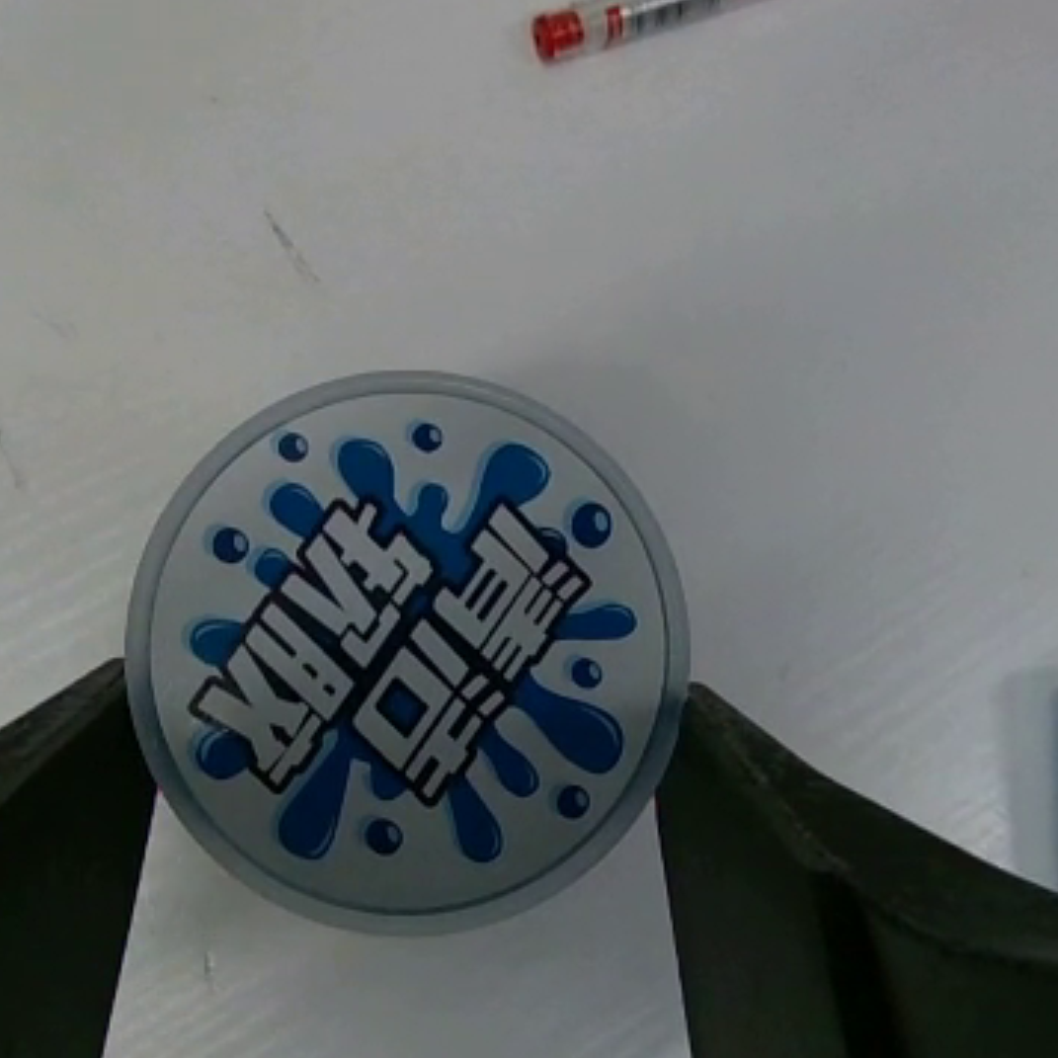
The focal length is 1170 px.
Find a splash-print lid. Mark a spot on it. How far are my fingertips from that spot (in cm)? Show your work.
Where the fingertips would meet: pixel (406, 701), depth ≈ 14.9 cm
Splash-print lid: pixel (404, 641), depth ≈ 13.1 cm
Ahead = object depth − fingertip depth = 13.1 − 14.9 = -1.8 cm
Right of the fingertips ≈ 0.1 cm
Down from the fingertips ≈ -0.9 cm
Straight-line distance = √(ahead² + right² + down²) = √((-1.8)² + 0.1² + (-0.9)²) = 2.0 cm
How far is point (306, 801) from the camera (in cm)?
12.8
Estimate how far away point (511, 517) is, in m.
0.134
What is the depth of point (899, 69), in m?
0.234
